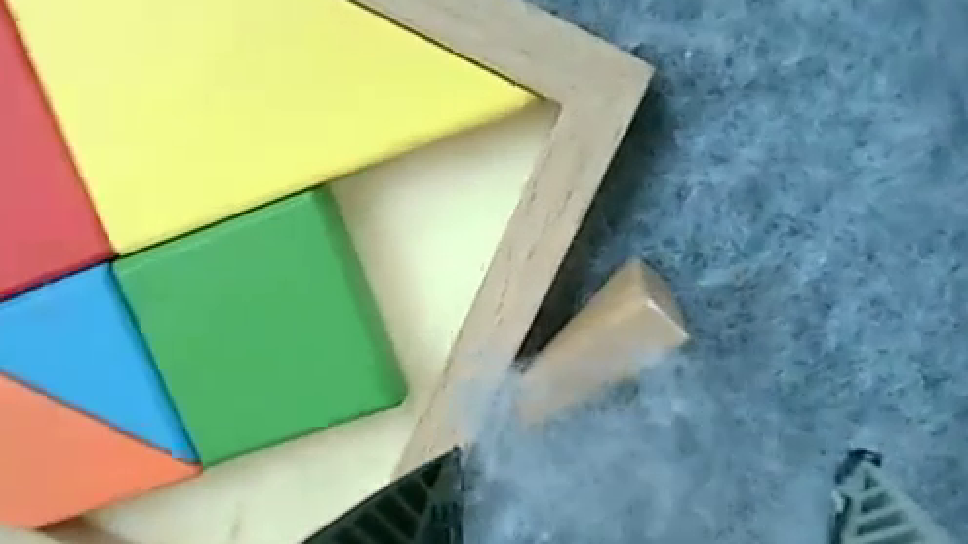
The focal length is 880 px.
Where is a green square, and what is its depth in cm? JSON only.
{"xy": [258, 324], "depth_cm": 13.4}
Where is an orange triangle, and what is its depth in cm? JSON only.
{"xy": [8, 441], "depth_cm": 14.5}
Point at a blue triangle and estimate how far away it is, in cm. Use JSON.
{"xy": [63, 353], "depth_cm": 13.9}
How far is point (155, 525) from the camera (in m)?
0.155
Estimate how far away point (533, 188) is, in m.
0.126
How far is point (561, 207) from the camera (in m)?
0.127
